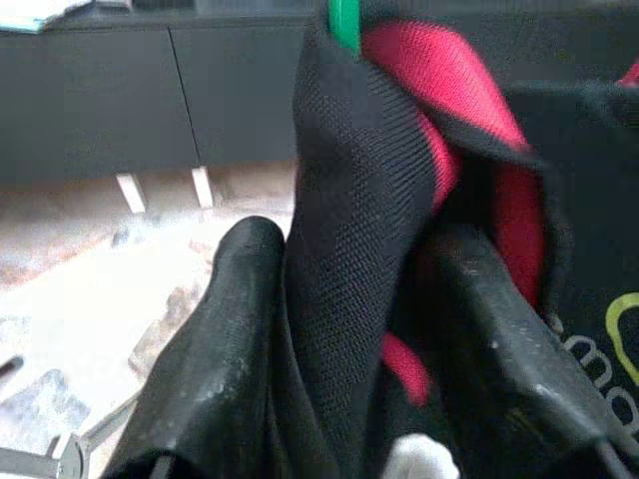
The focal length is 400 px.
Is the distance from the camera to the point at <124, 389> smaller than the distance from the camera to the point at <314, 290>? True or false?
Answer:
false
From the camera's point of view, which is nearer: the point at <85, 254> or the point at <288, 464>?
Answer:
the point at <288, 464>
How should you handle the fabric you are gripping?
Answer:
Grip it gently and avoid snagging it
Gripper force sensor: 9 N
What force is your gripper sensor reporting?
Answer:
9 N
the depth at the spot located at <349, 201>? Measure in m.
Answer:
approximately 0.066m
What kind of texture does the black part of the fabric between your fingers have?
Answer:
A fine, mesh-like weave
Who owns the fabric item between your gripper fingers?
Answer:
I can't tell who owns it from the photo.
